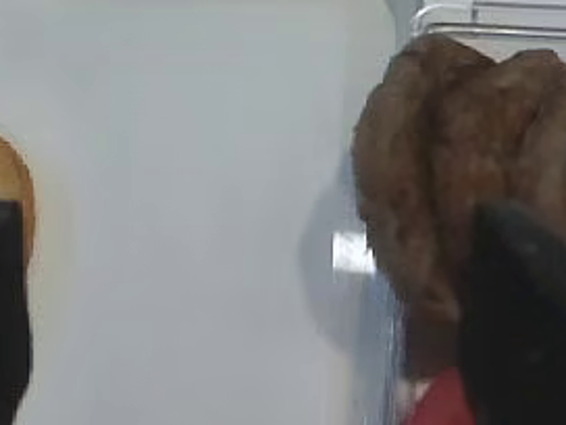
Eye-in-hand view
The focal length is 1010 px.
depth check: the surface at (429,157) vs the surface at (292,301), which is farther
The surface at (292,301), it's more distant.
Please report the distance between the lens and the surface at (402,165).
The depth is 29.8cm.
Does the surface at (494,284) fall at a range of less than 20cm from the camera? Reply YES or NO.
YES.
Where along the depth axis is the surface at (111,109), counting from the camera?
Estimated at 39.3cm.
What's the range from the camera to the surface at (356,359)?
Looks like 35.4cm.
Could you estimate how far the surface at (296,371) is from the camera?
Depth: 35.6cm.
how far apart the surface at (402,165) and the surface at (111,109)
About 14.2cm, straight-line.
